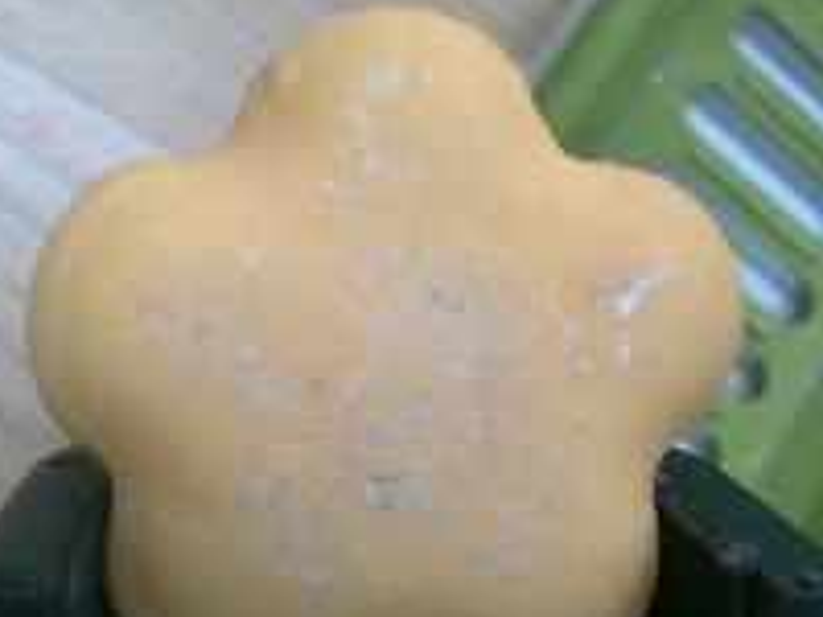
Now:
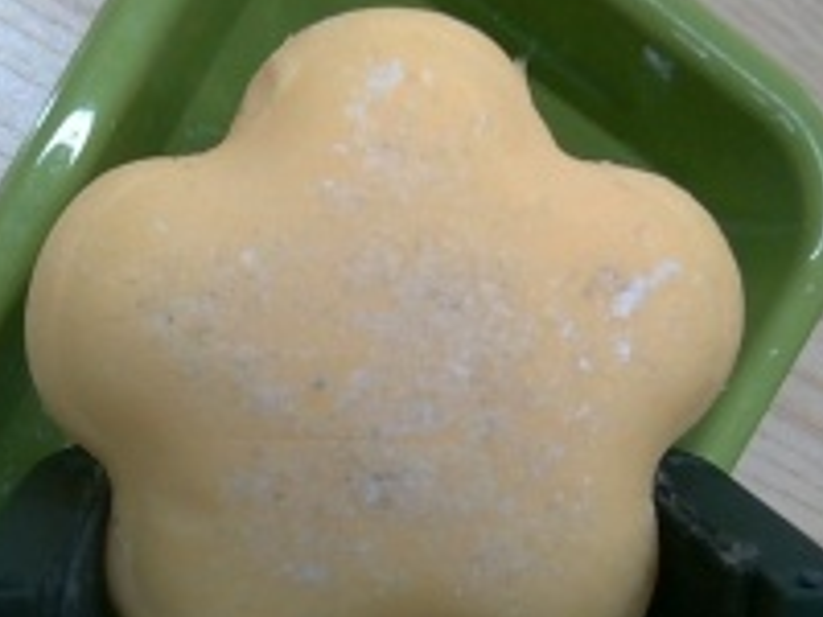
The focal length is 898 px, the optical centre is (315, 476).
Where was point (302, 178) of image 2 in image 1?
moved
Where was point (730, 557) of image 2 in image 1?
on the gripper
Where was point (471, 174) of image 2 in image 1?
moved
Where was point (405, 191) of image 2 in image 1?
moved
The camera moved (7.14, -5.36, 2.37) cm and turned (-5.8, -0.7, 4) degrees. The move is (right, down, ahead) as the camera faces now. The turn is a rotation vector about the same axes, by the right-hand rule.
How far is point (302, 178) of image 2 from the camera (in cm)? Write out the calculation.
Same point in image 1: it moved, so can't triangulate
Depth ~ 6.9 cm
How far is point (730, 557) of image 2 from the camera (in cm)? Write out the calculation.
Same point in image 1: it moves with the camera, so can't triangulate
Depth ~ 7.2 cm
